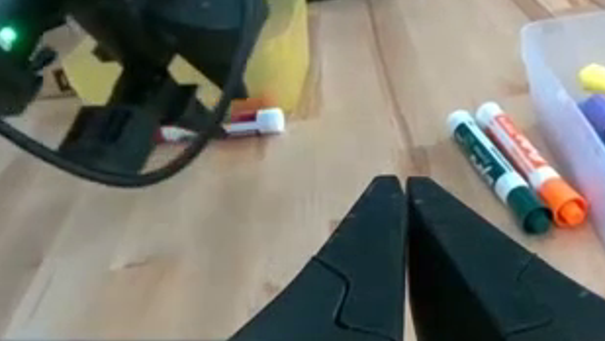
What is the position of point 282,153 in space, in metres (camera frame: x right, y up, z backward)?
(-0.013, 0.013, -0.456)

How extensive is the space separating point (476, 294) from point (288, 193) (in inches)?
13.65

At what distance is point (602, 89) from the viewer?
15.23 inches

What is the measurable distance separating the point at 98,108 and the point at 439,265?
12.19 inches

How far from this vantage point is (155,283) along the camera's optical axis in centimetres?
36.6

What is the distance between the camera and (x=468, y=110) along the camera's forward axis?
454mm

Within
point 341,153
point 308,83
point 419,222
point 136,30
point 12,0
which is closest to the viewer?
point 419,222

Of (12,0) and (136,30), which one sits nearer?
(12,0)

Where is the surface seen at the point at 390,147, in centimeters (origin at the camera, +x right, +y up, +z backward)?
(6.1, 1.6, -43.4)

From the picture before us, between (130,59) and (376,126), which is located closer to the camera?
(130,59)

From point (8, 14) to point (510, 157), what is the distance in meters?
0.270

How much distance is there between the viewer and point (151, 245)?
0.397 metres

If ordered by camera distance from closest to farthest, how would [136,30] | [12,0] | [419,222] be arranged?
1. [419,222]
2. [12,0]
3. [136,30]

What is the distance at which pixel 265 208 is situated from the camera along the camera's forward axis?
0.404 metres

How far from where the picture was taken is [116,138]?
0.345 meters

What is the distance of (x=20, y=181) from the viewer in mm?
502

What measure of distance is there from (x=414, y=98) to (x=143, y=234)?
22.0 cm

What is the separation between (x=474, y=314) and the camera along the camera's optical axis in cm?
6.9

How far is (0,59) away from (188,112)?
0.129m

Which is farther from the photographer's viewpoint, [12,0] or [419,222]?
[12,0]

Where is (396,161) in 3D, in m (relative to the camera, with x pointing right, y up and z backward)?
(0.063, 0.006, -0.419)

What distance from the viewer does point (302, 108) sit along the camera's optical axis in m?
0.511
